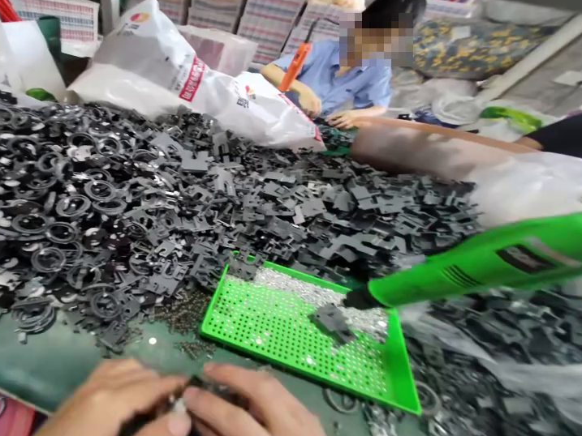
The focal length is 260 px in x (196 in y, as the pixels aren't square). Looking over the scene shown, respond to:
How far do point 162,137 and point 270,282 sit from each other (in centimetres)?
36.9

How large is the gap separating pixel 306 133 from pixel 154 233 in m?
0.55

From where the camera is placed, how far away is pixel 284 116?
64.6 centimetres

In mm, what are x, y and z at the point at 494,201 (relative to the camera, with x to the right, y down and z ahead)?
(294, -44, 545)

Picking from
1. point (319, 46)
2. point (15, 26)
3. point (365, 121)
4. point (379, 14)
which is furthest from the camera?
point (319, 46)

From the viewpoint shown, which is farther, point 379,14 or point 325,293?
point 379,14

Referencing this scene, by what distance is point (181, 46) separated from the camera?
0.49 meters

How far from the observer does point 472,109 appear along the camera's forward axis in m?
2.25

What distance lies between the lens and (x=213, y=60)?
1.66m

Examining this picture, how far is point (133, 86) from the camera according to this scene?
1.303ft

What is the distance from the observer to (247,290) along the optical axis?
1.292 ft

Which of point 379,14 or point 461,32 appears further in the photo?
point 461,32

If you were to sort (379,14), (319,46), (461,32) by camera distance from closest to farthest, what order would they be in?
(379,14) → (319,46) → (461,32)

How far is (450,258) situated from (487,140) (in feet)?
1.47

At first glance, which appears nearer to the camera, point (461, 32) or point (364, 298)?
point (364, 298)

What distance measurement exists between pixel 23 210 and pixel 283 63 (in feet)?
3.61

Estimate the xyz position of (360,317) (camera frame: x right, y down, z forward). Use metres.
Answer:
(0.081, 0.180, 0.448)

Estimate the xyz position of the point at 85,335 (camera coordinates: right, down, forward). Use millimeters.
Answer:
(-230, 184, 258)

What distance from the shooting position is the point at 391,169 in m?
0.70

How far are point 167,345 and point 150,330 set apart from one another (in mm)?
30

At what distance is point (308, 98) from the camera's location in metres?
0.94

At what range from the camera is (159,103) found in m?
0.43

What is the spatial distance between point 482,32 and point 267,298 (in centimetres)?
242.6
